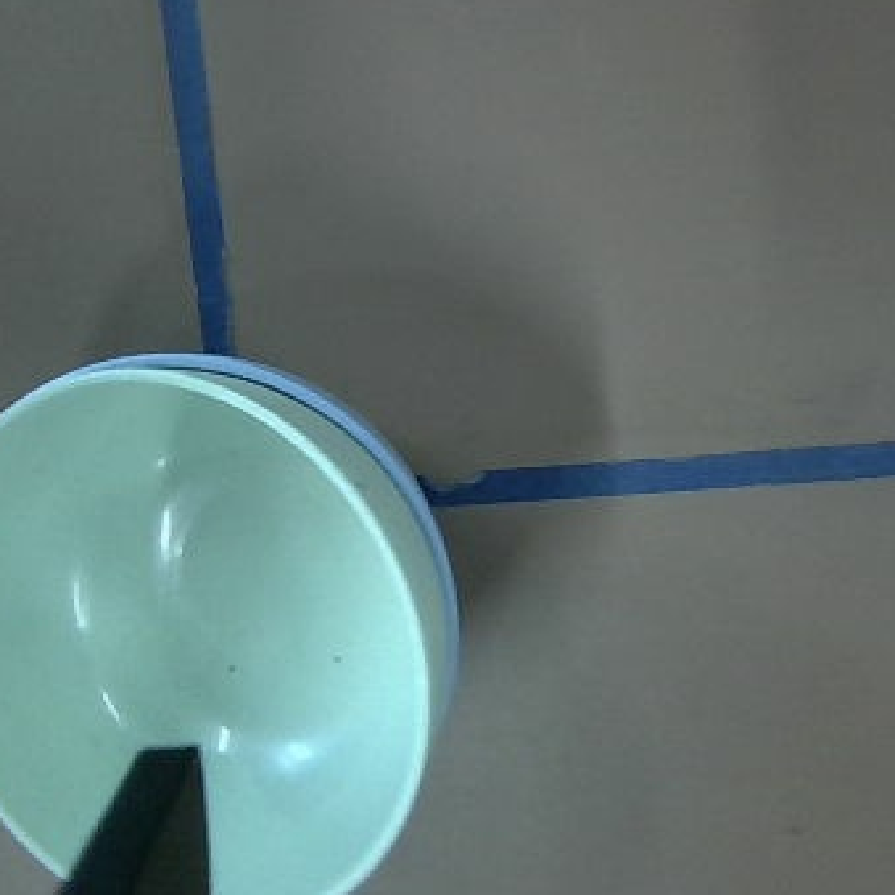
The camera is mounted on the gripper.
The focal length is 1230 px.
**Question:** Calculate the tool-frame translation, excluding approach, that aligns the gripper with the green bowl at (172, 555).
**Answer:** 0.106 m left, 0.035 m down

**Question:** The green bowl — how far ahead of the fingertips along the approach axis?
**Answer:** 0.208 m

